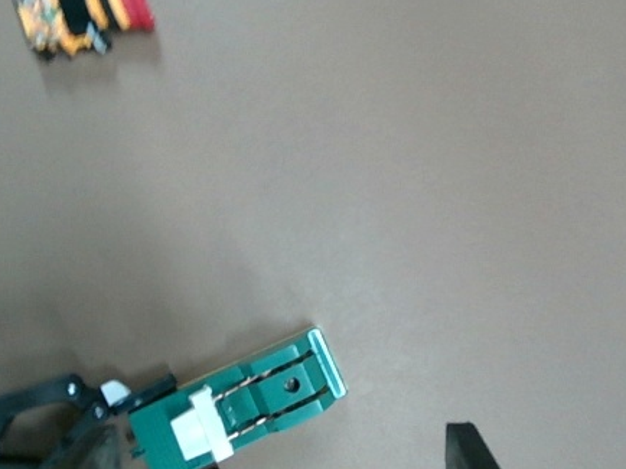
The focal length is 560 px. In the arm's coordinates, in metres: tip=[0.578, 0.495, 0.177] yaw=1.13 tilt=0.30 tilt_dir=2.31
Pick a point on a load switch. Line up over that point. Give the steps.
Load switch: pixel (251, 406)
Spot straight below the gripper: (267, 394)
Error right in the picture ~ -0.009 m
Error up in the picture ~ -0.007 m
Picture right, in the arm's axes = (cos(yaw), sin(yaw)) = (cos(1.13), sin(1.13)) = (0.427, 0.904)
Picture up, in the arm's axes = (-sin(yaw), cos(yaw)) = (-0.904, 0.427)
Move = error right * picture right + error up * picture up = -0.009 * (0.427, 0.904) + (-0.007) * (-0.904, 0.427) = (0.002, -0.011) m
Target = tip + move = (0.578, 0.495) + (0.002, -0.011) = (0.580, 0.484) m
Distance to move = sqrt(0.002**2 + (-0.011)**2) = 0.011 m
Lined up already (within 0.02 m)? 0.011 < 0.02, so yes
